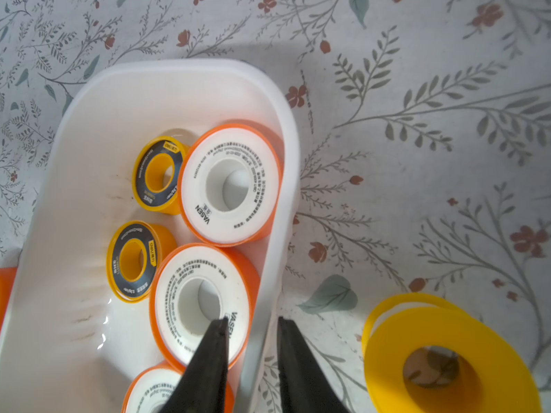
I need to point straight at the white storage box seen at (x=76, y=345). How much left/right, how much up/down?
Answer:
13.8 cm left, 8.7 cm down
how far left-right is the plain yellow spool seen at (x=492, y=386) relative to the hand
Answer:
9.3 cm right
8.4 cm forward along the gripper axis — would that still leave it short of the white storage box? Answer yes or no.
Answer:
no
Report the plain yellow spool seen at (x=492, y=386)'s offset above or below the gripper's aim line in the gripper's frame.
Answer:
1.2 cm down
Where along the depth axis is the plain yellow spool seen at (x=492, y=386), counting from the camera?
Answer:
8.9 cm
